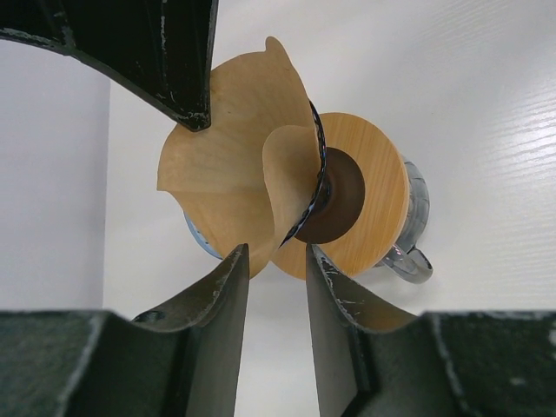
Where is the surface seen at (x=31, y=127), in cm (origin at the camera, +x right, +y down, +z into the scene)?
(-38.0, -12.8, 51.2)

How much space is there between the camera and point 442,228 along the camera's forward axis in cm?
28.9

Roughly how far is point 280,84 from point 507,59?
236 mm

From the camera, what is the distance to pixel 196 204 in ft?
0.602

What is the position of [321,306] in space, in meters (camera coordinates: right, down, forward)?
(0.010, 0.024, 0.085)

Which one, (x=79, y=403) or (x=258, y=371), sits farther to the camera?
(x=258, y=371)

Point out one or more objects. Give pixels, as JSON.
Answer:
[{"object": "wooden ring", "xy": [369, 195]}, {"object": "grey mug", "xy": [416, 252]}]

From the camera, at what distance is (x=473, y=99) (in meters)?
0.288

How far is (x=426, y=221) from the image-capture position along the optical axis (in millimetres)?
292

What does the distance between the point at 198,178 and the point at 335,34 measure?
0.276 meters

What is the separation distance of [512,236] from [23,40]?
12.32 inches

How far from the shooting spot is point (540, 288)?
9.76 inches

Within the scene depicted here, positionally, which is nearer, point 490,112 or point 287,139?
point 287,139

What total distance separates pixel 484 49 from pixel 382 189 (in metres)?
0.181

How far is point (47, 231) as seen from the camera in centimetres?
50.4

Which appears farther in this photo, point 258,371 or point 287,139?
point 258,371

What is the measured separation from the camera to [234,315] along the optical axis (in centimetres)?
9.5

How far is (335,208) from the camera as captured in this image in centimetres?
22.8
